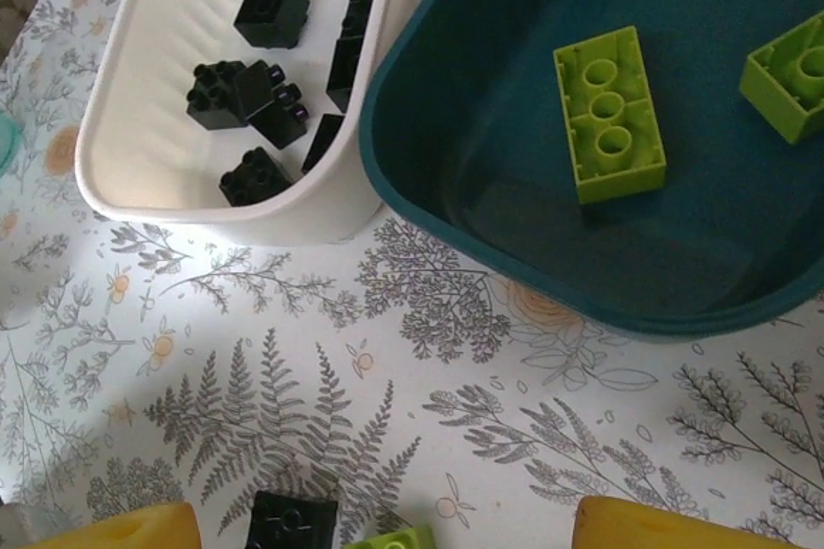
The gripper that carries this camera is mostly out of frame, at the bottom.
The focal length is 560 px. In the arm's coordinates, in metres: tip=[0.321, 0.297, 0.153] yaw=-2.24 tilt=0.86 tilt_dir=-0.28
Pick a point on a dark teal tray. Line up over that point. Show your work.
Dark teal tray: at (716, 233)
Where the gripper would land: (527, 515)
Offset right in the picture ≈ 0.083 m
Offset up in the picture ≈ 0.099 m
Picture right, in the arm's axes = (cos(yaw), sin(yaw)) = (cos(-2.24), sin(-2.24)) = (-0.620, -0.784)
Picture up, in the arm's axes = (-sin(yaw), cos(yaw)) = (0.784, -0.620)
Move = offset right × picture right + offset up × picture up = 0.083 × (-0.620, -0.784) + 0.099 × (0.784, -0.620) = (0.026, -0.126) m
Target = tip + move = (0.321, 0.297) + (0.026, -0.126) = (0.347, 0.171) m
Distance to move = √(0.026² + (-0.126)²) = 0.129 m
Lined up before the move (within 0.02 m)? 0.129 ≥ 0.02, so no
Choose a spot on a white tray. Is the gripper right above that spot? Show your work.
White tray: at (207, 219)
Where the gripper would land: (527, 515)
Offset right in the picture ≈ -0.106 m
Offset up in the picture ≈ 0.119 m
Picture right, in the arm's axes = (cos(yaw), sin(yaw)) = (cos(-2.24), sin(-2.24)) = (-0.620, -0.784)
Picture up, in the arm's axes = (-sin(yaw), cos(yaw)) = (0.784, -0.620)
Move = offset right × picture right + offset up × picture up = -0.106 × (-0.620, -0.784) + 0.119 × (0.784, -0.620) = (0.159, 0.009) m
Target = tip + move = (0.321, 0.297) + (0.159, 0.009) = (0.480, 0.306) m
Distance to move = √(0.159² + 0.009²) = 0.159 m
Lined up (within 0.02 m)? 0.159 ≥ 0.02, so no
